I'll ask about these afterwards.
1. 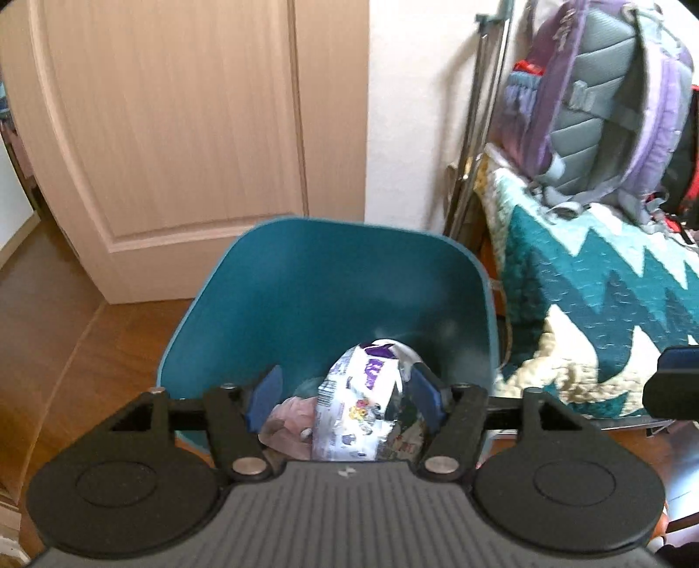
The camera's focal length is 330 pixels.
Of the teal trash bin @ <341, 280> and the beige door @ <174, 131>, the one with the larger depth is the beige door.
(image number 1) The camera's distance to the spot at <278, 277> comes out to 342 mm.
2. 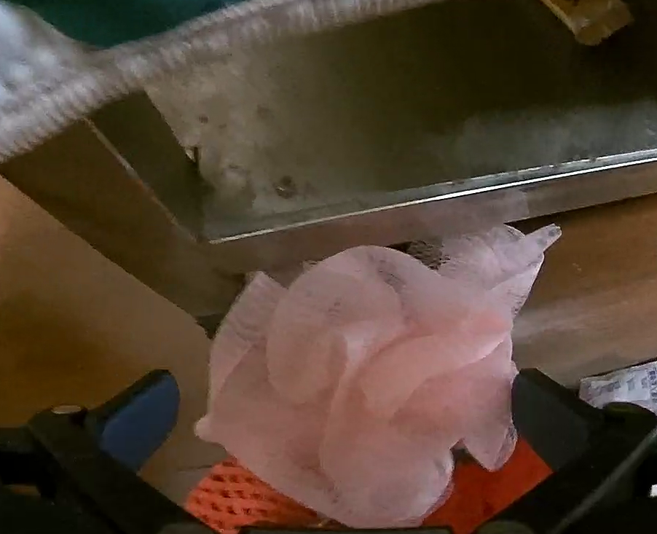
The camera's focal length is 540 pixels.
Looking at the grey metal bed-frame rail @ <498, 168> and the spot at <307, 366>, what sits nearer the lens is the spot at <307, 366>.
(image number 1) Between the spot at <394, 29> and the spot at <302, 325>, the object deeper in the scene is the spot at <394, 29>.
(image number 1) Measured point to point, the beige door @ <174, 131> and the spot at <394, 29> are 461 mm apart.
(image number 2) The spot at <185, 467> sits 270 mm from the camera.
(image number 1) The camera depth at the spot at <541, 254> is 391 mm.
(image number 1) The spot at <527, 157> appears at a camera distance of 478 mm.
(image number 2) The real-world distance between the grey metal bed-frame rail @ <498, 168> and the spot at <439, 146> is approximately 22 mm.
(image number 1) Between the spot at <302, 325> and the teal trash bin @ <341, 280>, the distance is 84 mm.
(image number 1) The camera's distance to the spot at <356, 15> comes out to 390 mm.
